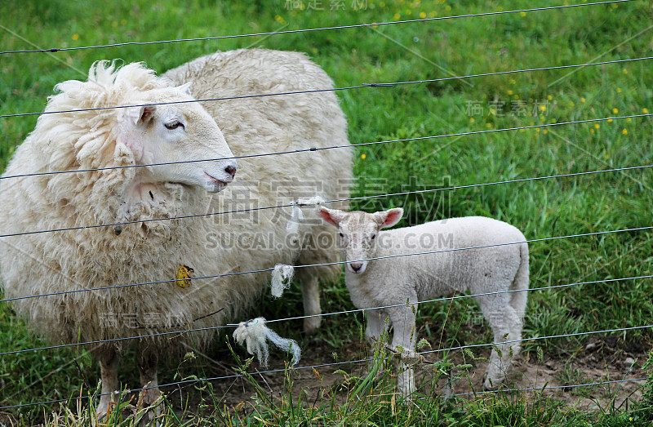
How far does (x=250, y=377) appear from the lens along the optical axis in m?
5.26

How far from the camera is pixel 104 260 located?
5551 millimetres

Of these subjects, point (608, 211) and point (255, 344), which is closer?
point (255, 344)

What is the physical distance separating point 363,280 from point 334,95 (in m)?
2.43

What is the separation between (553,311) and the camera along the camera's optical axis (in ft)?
24.8

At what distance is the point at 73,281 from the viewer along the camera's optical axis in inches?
222

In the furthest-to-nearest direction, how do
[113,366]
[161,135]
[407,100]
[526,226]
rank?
[407,100] → [526,226] → [113,366] → [161,135]

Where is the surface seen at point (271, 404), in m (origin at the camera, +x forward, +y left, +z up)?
(5.40, 0.24, -0.84)

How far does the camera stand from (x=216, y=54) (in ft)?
27.1

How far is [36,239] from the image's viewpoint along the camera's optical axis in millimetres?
5660

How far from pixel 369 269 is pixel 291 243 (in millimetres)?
1303

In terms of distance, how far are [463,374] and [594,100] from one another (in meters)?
4.50

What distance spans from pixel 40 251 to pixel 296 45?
24.6 feet

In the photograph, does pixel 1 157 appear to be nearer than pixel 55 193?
No

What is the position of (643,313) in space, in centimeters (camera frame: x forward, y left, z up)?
(747, -193, -61)

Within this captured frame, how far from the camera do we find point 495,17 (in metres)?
13.2

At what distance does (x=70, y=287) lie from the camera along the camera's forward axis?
5660mm

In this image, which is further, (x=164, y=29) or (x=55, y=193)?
(x=164, y=29)

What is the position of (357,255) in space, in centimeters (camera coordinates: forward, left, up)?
(581, -15, -20)

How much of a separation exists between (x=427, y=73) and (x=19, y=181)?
652 cm

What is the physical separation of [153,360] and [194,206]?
1041mm

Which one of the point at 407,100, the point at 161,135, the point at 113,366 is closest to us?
the point at 161,135

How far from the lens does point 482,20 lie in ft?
43.3
